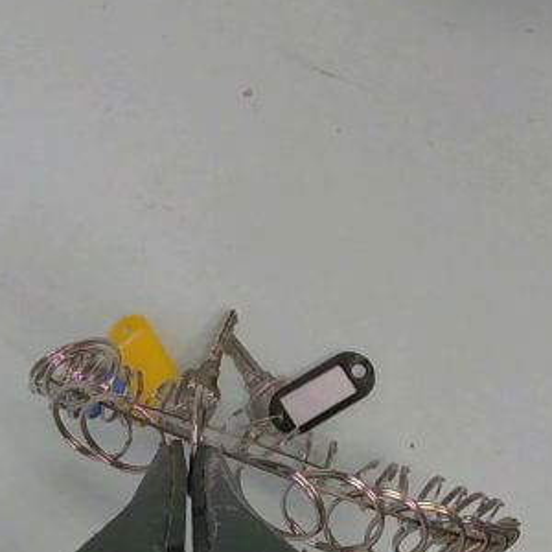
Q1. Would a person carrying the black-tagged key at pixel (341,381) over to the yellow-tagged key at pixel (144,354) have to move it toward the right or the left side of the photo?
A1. left

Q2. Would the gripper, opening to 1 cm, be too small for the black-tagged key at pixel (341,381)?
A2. yes

